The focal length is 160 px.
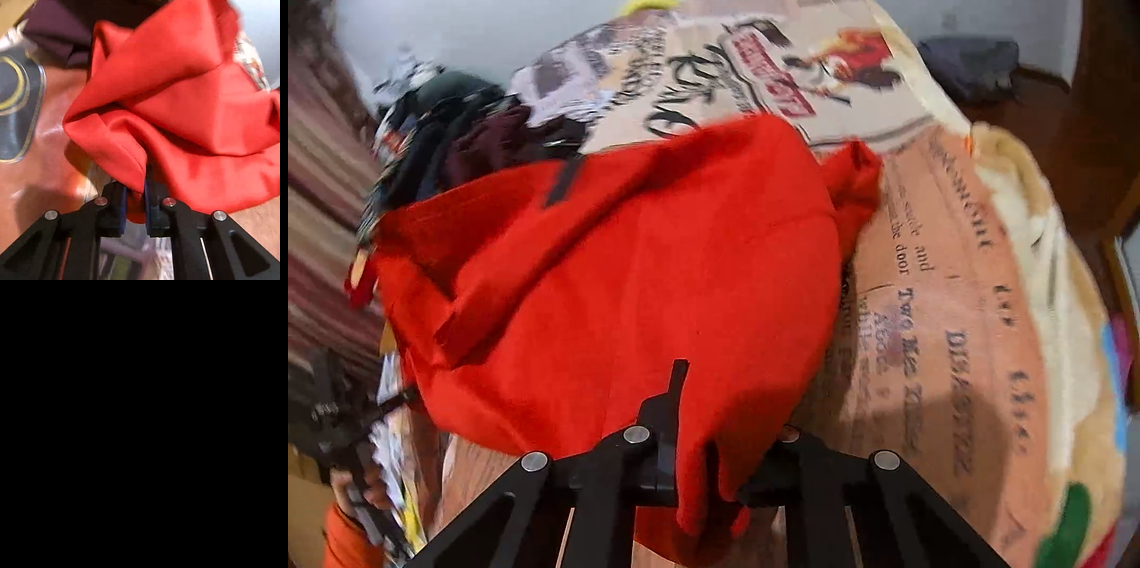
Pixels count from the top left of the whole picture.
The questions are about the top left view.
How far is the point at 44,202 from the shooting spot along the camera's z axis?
117 millimetres

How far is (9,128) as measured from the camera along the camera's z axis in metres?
0.110

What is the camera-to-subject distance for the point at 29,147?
120 millimetres

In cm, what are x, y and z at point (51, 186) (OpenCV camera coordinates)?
(-7.8, 4.2, 12.5)

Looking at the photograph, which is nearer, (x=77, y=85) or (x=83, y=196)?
(x=83, y=196)

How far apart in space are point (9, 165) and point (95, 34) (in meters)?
0.147

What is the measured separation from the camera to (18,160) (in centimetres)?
11.2

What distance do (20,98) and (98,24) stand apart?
0.345 feet

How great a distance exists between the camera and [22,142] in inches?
4.59

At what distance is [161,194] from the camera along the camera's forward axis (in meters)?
0.088

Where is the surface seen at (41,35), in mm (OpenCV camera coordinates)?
(-90, -94, 104)

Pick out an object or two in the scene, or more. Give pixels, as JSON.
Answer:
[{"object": "red garment", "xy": [189, 107]}]

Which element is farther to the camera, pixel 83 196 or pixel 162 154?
pixel 83 196

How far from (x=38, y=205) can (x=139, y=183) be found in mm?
95

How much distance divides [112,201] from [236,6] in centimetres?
163.5

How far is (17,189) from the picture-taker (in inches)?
4.20

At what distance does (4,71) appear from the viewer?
11.4cm

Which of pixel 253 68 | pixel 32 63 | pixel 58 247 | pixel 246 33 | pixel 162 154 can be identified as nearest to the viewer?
pixel 58 247
